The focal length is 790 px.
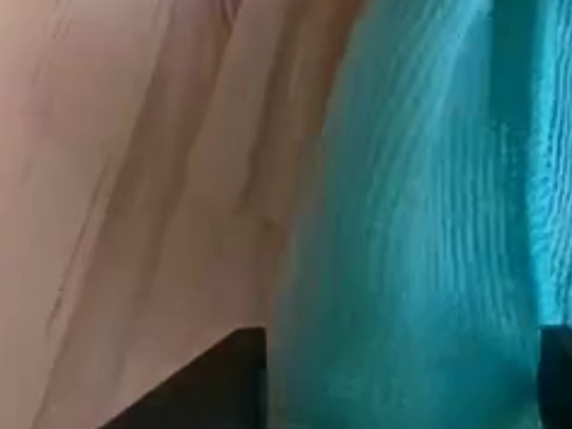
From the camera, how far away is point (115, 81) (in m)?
0.14

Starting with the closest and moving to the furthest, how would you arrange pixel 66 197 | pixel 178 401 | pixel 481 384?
pixel 178 401, pixel 481 384, pixel 66 197

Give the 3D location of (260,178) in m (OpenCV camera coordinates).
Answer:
(-0.004, -0.006, 0.140)

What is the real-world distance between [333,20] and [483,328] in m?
0.08

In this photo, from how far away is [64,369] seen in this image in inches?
4.62

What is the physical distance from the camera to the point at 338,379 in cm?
10.3

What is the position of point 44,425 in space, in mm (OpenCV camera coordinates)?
(-34, 30, 113)

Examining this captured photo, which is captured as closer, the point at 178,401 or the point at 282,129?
the point at 178,401

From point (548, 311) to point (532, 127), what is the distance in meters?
0.03

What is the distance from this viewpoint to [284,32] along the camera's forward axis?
154mm

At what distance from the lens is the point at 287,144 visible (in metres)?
0.14

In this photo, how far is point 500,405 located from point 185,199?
6.1 centimetres

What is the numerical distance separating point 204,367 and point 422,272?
0.118 ft

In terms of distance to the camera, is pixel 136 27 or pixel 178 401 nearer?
pixel 178 401

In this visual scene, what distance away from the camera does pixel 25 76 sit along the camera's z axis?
13.6 centimetres

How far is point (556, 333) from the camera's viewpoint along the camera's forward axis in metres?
0.10

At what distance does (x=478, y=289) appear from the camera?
112mm

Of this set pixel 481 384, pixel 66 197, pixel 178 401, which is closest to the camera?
pixel 178 401

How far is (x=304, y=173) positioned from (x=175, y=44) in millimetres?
34

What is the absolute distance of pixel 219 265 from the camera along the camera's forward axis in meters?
0.13

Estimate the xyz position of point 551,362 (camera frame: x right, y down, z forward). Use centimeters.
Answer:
(3.4, 1.9, 9.8)

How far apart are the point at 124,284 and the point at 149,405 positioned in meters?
0.05
